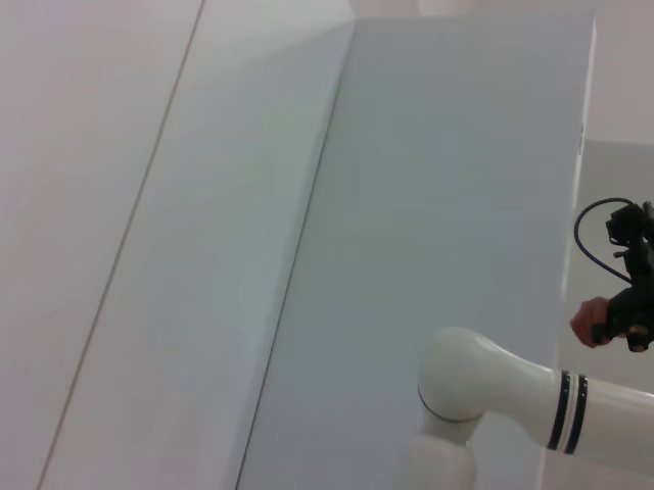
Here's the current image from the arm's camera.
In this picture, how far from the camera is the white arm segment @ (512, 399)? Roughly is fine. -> 56 cm
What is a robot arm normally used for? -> It is used to move, hold or handle objects automatically.
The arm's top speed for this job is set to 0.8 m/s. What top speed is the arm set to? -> The arm's top speed is set to 0.8 m/s.
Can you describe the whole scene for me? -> Tall, plain white and pale grey panels fill most of the view, with thin dark seams running between them at a slant. A smooth white robot arm with two black bands reaches in at the lower right. Above it at the right edge is a dark device with a looping black cable and a reddish-brown part.
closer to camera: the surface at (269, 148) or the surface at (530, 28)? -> the surface at (269, 148)
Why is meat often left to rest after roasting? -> So it keeps its juices
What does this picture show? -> It shows a white jointed robot arm in front of plain pale panels, with a dark cabled device at the right edge.
